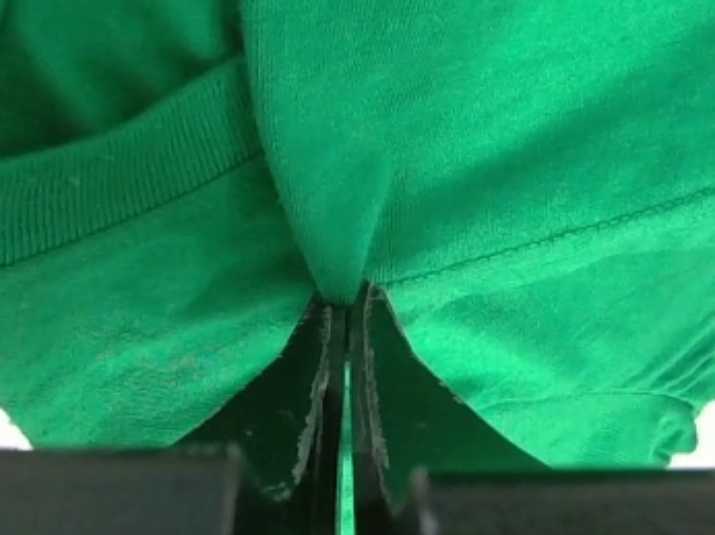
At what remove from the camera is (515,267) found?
0.524 ft

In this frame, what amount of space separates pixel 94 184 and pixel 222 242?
0.093 feet

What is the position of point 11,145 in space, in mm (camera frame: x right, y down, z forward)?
(-47, -17, 108)

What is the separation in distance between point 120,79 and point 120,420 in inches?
2.80

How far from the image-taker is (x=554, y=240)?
0.157 meters

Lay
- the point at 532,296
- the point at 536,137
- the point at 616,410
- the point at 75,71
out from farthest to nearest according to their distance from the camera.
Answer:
the point at 616,410 → the point at 532,296 → the point at 536,137 → the point at 75,71

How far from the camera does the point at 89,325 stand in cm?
13.1

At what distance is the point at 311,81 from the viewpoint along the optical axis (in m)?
0.119

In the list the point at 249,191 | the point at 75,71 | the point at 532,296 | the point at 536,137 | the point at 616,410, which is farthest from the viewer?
the point at 616,410

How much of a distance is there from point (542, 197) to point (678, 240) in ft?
0.142

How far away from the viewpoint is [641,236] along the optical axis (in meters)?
0.166

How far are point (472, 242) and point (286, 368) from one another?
57 mm

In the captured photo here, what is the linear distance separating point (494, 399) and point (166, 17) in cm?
15.3

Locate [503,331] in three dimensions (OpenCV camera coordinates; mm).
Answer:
(36, 16, 201)

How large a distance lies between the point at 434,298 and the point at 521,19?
0.190 ft

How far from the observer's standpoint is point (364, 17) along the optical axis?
11.7cm

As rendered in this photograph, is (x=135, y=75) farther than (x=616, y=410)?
No

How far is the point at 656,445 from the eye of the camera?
0.945ft

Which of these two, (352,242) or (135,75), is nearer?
(135,75)

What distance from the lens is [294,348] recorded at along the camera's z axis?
114mm

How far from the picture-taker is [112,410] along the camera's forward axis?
151 millimetres

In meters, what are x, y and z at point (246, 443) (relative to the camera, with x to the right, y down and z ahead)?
(-0.011, 0.017, 0.082)

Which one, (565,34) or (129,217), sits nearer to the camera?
(129,217)
